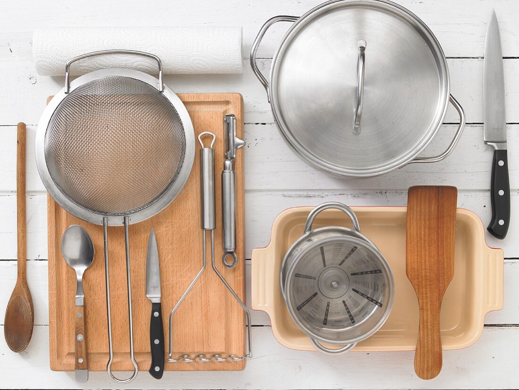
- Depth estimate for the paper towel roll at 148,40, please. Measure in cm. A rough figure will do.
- 72cm
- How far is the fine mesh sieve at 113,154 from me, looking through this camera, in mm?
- 713mm
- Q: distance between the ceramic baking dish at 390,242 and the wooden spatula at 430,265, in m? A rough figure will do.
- 0.06m
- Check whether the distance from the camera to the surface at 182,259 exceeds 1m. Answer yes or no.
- no
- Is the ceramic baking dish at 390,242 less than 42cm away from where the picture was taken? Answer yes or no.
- no
